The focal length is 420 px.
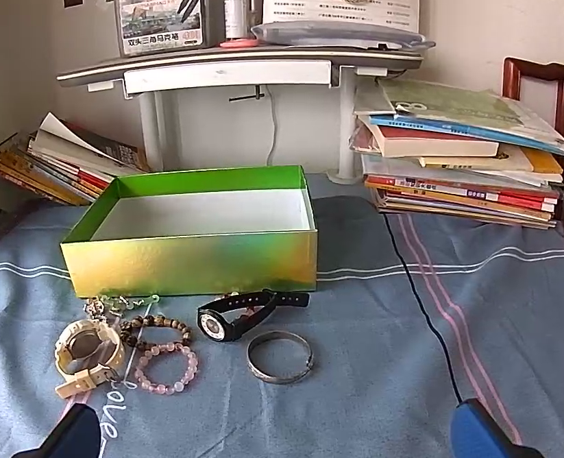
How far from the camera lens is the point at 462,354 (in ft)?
1.157

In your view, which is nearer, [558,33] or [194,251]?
[194,251]

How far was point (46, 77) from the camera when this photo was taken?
2.346 feet

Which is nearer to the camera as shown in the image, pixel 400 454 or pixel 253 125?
pixel 400 454

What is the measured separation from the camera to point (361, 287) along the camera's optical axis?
45.4cm

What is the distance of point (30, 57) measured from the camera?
27.21 inches

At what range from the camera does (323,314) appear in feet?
1.360

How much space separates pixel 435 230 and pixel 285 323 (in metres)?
0.275

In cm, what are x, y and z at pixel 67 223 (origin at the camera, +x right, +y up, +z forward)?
(-34.4, 1.8, 61.9)

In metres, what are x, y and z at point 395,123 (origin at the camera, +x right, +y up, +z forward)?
(0.150, 0.142, 0.537)

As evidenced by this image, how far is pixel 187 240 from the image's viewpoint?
0.415 meters

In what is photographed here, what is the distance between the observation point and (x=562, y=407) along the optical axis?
0.927 ft

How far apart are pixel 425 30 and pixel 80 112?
67.5 centimetres

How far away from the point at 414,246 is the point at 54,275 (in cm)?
46.5

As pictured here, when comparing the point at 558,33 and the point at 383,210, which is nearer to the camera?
the point at 383,210

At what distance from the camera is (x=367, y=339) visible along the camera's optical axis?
38.0cm

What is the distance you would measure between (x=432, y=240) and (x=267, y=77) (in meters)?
0.293

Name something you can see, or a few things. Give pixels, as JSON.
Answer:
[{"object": "plain silver bangle", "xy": [280, 358]}, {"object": "black wristwatch", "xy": [231, 320]}]
